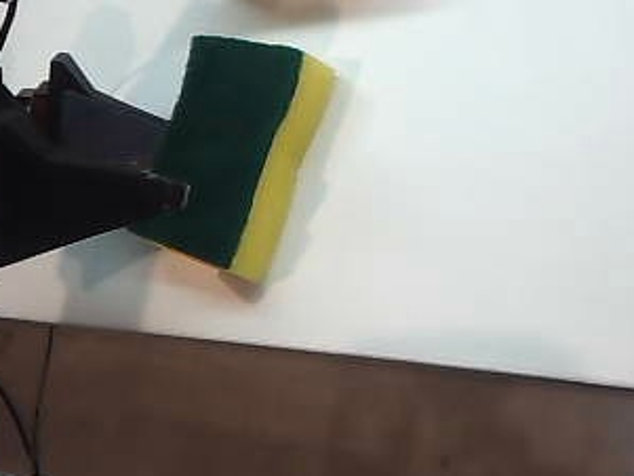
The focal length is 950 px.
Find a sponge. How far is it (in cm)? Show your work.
Location: (245, 119)
Opposite edges: (195, 256), (270, 44)
Size in pixels = √((270 - 195)² + (256 - 44)²) = 225 px
Actual size ≈ 10.1 cm
Depth = focal length × actual size / size in pixels = 950 × 10.1 / 225 = 42.6 cm
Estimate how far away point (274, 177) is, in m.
0.420
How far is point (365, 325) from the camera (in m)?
0.395
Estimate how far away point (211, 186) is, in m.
0.430
